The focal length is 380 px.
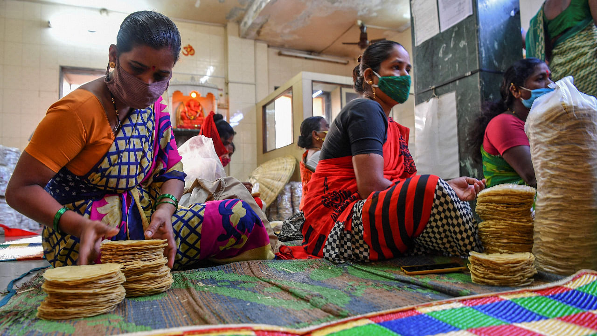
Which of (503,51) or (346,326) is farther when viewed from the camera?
(503,51)

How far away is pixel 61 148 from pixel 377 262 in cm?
138

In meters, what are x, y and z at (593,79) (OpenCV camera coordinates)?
(2.00, -0.60, 2.61)

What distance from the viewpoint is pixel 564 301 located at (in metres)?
1.05

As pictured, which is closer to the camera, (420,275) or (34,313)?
(34,313)

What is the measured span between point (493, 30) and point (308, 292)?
9.00ft

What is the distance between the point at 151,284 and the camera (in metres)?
1.26

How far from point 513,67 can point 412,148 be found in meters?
4.08

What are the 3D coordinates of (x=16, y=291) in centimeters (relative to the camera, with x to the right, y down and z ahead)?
(-107, 47, 145)

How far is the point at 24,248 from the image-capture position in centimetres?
304

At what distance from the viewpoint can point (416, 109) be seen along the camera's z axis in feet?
11.7

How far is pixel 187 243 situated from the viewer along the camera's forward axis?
173cm

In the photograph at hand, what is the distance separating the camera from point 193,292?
4.20 ft

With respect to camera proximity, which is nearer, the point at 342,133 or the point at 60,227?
the point at 60,227

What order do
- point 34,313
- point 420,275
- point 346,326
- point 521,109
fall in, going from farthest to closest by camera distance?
1. point 521,109
2. point 420,275
3. point 34,313
4. point 346,326

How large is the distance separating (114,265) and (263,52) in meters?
7.57

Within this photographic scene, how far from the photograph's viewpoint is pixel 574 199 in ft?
4.66

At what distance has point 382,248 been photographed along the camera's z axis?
1772 mm

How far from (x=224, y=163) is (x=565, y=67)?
301 centimetres

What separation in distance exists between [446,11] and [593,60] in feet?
3.74

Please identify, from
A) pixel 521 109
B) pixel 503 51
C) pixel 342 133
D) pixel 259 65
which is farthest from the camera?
pixel 259 65

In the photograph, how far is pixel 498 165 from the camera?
2482mm

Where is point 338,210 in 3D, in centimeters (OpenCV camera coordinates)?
(21, 22, 195)
